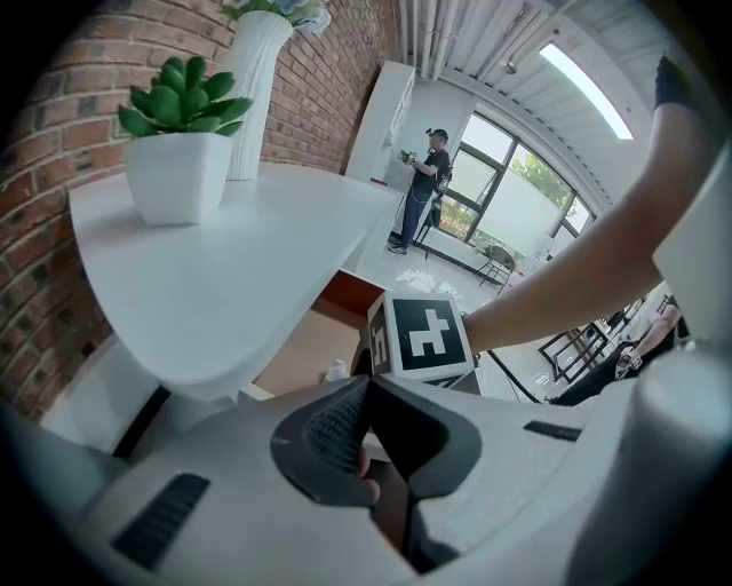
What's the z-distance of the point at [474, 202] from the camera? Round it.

2.6 m

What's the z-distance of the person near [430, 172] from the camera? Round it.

1.7 m

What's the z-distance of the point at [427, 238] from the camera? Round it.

2.9 m

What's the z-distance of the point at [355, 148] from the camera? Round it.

1.3 m

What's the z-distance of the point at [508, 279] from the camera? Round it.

2.5 m

